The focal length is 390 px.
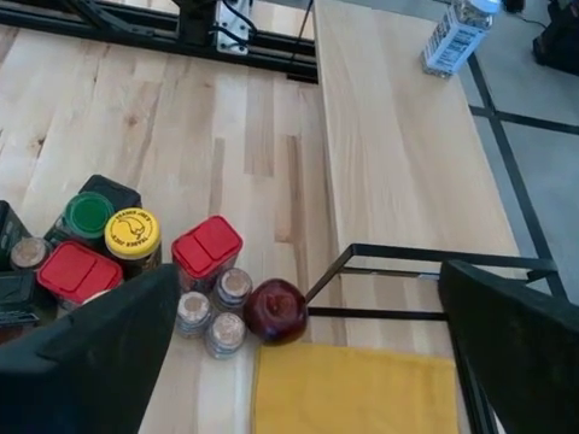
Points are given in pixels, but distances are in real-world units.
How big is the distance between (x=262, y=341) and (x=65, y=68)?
0.482 metres

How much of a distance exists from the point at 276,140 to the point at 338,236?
0.269m

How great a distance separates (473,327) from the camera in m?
0.092

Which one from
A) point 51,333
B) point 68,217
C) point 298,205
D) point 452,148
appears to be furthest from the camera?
point 298,205

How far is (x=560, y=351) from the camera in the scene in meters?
0.069

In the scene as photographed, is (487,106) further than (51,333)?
Yes

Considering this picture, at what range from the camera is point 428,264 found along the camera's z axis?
14.14 inches

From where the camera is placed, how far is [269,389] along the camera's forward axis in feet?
1.360

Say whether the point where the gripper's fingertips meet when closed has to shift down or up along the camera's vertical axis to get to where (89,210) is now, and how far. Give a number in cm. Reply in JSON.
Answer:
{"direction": "up", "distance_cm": 2.4}

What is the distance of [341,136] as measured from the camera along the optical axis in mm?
425

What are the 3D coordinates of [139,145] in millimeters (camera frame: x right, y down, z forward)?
(-205, -98, 524)

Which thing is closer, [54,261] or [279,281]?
[54,261]

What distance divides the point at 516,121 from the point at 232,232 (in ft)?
7.030

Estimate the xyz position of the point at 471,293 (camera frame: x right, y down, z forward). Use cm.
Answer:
(4.2, 1.8, 9.3)

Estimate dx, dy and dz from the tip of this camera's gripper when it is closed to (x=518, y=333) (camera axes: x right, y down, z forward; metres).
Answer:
(0.039, 0.005, -0.031)

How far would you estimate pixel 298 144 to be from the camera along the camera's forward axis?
59.4cm

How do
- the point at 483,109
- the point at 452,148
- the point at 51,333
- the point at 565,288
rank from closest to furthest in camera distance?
the point at 51,333
the point at 452,148
the point at 565,288
the point at 483,109

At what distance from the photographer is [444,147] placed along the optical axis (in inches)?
18.10

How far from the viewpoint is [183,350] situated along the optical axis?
1.371 ft

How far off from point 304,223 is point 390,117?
0.568 feet

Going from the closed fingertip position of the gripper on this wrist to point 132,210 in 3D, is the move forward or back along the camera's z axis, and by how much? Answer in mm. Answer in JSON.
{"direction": "forward", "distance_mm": 257}

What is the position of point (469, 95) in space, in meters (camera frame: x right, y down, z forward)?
(0.946, -0.638, 2.087)

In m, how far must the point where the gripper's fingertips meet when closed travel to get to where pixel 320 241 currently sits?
0.416

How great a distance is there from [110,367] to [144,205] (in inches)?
17.46

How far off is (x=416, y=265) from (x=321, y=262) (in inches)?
6.96

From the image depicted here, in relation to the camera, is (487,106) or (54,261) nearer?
(54,261)

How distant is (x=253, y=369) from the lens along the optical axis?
0.426m
